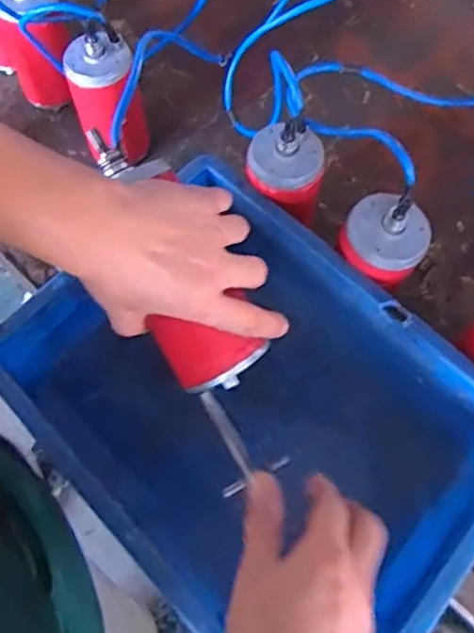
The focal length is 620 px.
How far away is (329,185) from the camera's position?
2.623ft

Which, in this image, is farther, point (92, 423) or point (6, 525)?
point (92, 423)

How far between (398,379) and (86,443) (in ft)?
0.985

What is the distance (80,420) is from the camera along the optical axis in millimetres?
608

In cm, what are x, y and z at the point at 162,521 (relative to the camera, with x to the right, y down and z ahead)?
(-7.0, 18.3, 62.1)

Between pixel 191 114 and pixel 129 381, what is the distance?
15.61 inches

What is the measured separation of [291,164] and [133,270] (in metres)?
0.256

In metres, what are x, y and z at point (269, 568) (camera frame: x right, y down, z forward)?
(0.020, 0.149, 0.419)

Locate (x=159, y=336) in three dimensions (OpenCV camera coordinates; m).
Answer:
(-0.056, 0.011, 0.459)

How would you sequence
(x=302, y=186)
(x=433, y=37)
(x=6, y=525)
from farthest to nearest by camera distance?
1. (x=433, y=37)
2. (x=302, y=186)
3. (x=6, y=525)

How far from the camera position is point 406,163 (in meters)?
0.547

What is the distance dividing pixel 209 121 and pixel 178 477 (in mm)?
452

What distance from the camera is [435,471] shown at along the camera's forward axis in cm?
59.1

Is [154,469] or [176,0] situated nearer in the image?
[154,469]

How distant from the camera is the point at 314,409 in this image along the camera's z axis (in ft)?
2.057

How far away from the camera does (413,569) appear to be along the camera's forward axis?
1.794 feet

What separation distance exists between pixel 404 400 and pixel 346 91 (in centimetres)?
43.4

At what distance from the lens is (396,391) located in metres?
0.607

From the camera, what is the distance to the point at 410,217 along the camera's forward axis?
0.551m

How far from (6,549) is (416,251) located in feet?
1.288

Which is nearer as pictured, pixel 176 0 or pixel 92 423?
pixel 92 423

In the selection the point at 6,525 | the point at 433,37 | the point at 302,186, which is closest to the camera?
the point at 6,525

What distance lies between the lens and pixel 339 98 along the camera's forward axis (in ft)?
2.663
